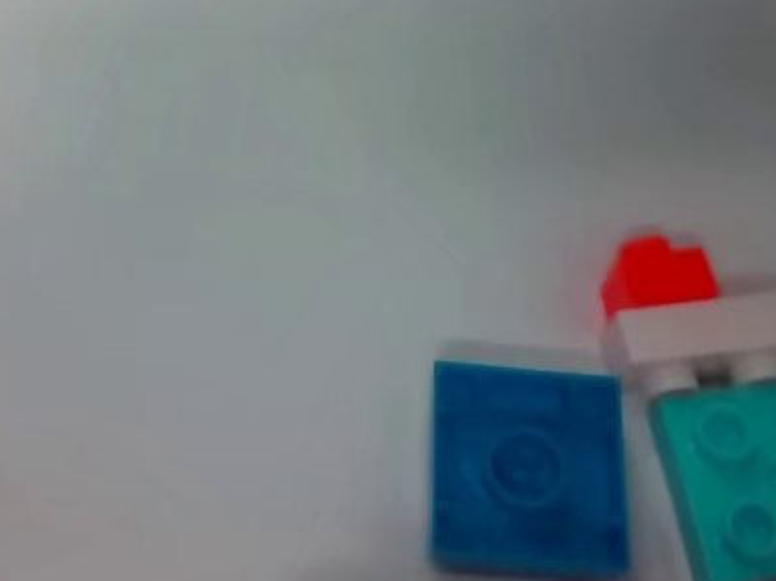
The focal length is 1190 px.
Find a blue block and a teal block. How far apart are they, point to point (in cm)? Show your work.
Blue block: pixel (529, 495), depth ≈ 19.7 cm
Teal block: pixel (775, 491), depth ≈ 19.7 cm
Offset in the image plane ≈ 4.0 cm
Depth offset = 19.7 - 19.7 = 0.0 cm
Distance = √(offset in the image plane² + depth offset²) = √(4.0² + 0.0²) = 4.0 cm
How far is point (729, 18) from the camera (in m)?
0.253
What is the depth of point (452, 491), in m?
0.197
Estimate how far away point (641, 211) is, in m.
0.233
